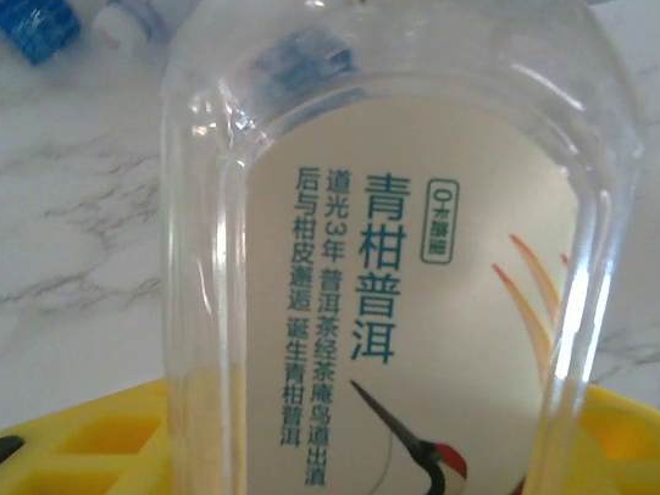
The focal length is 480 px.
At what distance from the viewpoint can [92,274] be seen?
0.305 m

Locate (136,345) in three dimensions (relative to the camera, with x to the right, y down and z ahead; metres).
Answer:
(-0.115, 0.058, 0.289)

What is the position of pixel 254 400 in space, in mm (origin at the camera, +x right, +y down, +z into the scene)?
(-10, 20, 63)

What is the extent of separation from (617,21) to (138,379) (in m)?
0.425

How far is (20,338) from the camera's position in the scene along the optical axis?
0.963 feet

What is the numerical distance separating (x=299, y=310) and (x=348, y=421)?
0.015 metres

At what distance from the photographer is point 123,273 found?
30.4 centimetres

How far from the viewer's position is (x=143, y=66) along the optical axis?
1.174ft

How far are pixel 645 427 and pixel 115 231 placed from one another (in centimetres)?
31.1

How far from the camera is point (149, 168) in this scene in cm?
32.8

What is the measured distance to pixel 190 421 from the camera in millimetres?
72

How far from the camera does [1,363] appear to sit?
0.289 metres

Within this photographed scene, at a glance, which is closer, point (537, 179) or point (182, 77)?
point (537, 179)

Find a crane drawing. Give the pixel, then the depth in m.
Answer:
[430, 494], 0.061 m

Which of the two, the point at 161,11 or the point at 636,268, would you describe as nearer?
the point at 636,268

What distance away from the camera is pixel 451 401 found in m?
0.061

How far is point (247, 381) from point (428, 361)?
0.024 metres

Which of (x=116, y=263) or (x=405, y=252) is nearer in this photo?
(x=405, y=252)
